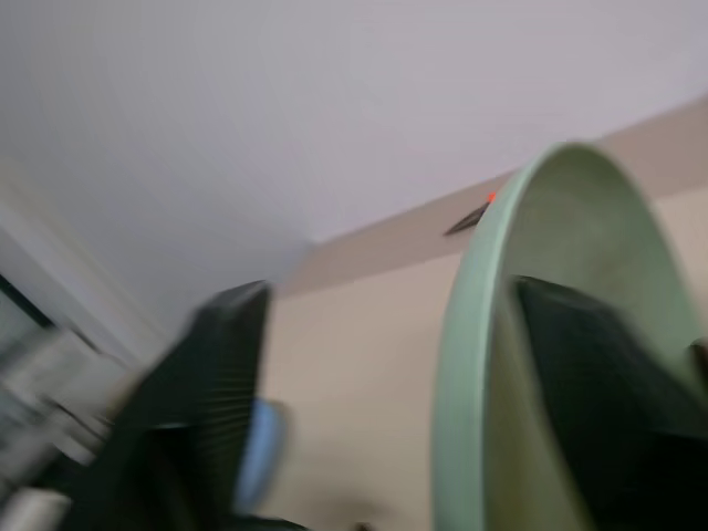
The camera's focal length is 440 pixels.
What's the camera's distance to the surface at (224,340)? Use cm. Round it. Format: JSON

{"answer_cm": 7}

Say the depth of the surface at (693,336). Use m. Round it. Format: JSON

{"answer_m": 0.18}

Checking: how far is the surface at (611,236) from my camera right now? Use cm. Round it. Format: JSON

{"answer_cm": 17}

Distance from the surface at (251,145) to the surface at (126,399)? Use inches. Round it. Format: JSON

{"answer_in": 32}

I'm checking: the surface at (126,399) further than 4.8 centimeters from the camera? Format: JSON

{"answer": true}

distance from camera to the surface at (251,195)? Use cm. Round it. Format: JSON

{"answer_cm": 90}

